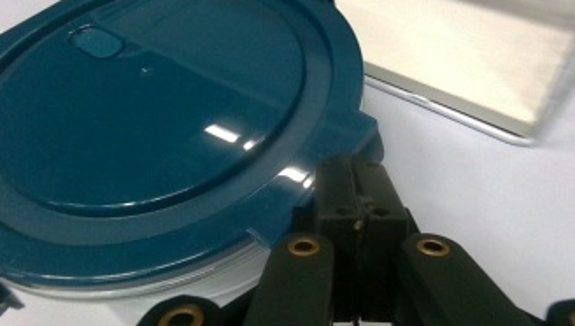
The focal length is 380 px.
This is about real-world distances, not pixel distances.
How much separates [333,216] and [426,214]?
0.360 feet

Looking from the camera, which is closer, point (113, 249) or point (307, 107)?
point (113, 249)

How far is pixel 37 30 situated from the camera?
0.516ft

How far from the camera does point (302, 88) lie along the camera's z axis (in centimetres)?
11.9

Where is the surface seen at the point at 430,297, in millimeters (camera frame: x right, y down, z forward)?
(22, 20, 56)

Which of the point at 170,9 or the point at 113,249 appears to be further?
the point at 170,9

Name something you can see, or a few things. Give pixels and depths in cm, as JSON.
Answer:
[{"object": "lid", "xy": [148, 109], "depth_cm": 12.1}]

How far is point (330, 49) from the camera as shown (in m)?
0.135

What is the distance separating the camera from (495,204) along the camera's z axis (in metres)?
0.165

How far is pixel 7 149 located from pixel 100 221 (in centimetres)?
4.2

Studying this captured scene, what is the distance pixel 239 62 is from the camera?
13.4cm

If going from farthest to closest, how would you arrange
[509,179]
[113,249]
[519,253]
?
[509,179], [519,253], [113,249]

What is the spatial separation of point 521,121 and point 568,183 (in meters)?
0.035

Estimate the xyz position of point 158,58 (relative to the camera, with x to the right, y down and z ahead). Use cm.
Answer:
(-4.6, -3.8, 14.1)

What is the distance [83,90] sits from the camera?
0.132 meters

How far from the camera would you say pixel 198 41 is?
0.482 ft

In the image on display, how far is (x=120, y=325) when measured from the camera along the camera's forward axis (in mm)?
153
